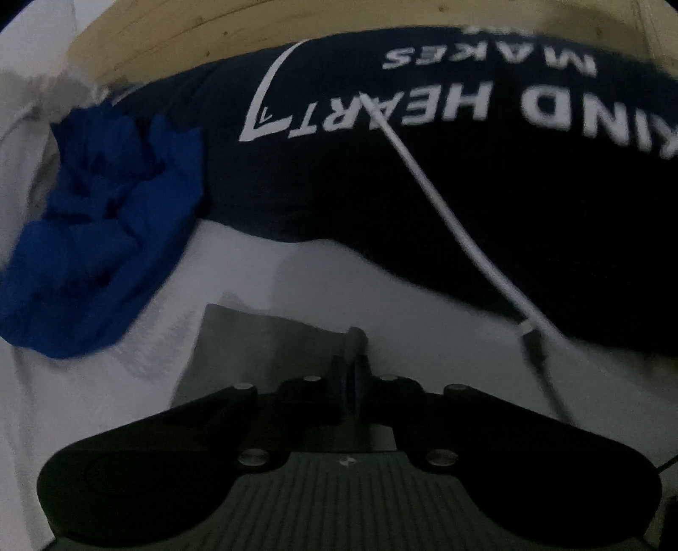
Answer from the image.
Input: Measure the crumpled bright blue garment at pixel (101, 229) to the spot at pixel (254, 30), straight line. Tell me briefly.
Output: Looks like 41.4 centimetres.
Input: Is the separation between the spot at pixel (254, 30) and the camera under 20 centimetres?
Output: no
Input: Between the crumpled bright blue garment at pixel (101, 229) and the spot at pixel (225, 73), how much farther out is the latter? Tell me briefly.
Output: Approximately 6.8 centimetres.
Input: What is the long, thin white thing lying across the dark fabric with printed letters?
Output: It looks like a white cable or cord.
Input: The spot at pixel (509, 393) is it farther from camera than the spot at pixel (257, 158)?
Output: no
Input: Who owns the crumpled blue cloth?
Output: Can't tell from the photo.
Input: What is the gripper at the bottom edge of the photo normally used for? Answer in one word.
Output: Grasping
